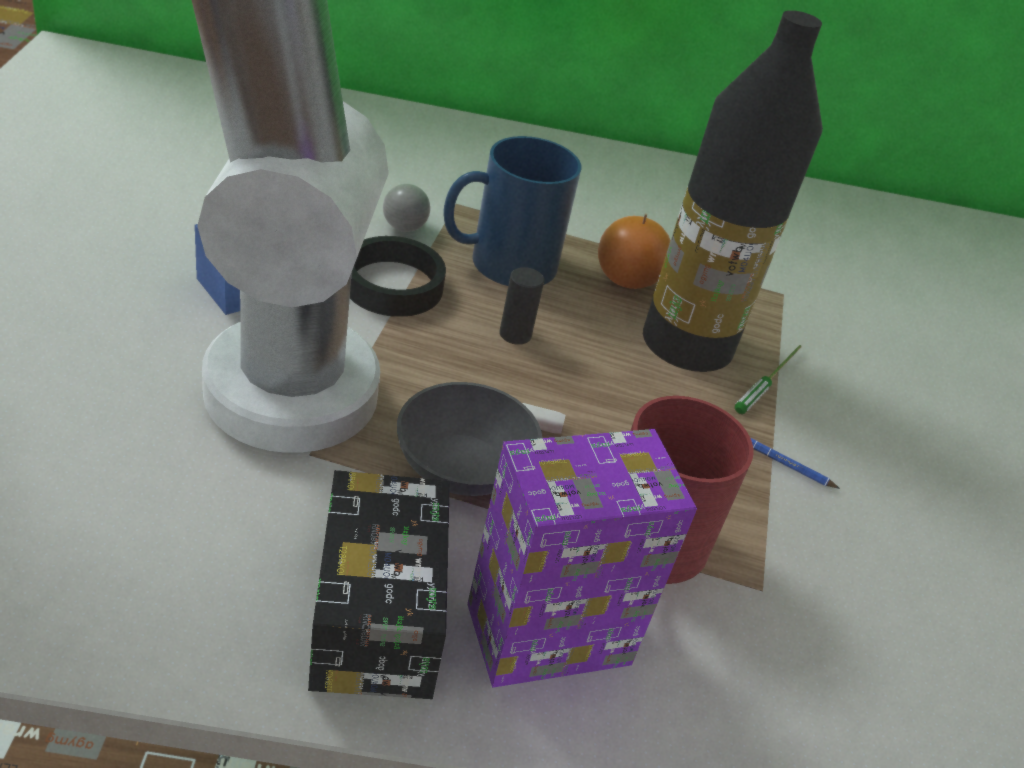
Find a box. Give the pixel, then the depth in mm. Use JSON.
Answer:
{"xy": [575, 553], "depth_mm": 588}

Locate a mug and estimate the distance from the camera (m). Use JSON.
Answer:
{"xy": [519, 207], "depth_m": 0.940}

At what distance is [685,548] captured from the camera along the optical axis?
725 mm

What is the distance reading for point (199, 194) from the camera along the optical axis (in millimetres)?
1027

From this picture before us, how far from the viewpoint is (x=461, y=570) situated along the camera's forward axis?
73.0 cm

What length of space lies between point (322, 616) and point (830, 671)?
1.162 feet

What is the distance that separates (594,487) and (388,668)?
0.169 metres

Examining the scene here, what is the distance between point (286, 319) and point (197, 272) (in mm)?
226

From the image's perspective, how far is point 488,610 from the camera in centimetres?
65.9

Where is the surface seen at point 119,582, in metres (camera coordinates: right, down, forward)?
(-0.255, 0.129, 0.676)

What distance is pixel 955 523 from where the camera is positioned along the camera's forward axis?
2.789 ft

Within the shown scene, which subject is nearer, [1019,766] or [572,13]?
[1019,766]

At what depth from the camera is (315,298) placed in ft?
2.291

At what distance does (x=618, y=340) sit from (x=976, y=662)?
39.8 centimetres

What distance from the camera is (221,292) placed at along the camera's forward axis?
88.6 cm

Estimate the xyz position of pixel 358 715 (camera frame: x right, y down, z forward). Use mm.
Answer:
(-93, 202, 633)

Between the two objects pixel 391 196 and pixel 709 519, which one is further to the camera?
pixel 391 196

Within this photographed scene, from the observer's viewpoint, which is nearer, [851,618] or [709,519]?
[709,519]

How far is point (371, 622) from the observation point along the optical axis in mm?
602
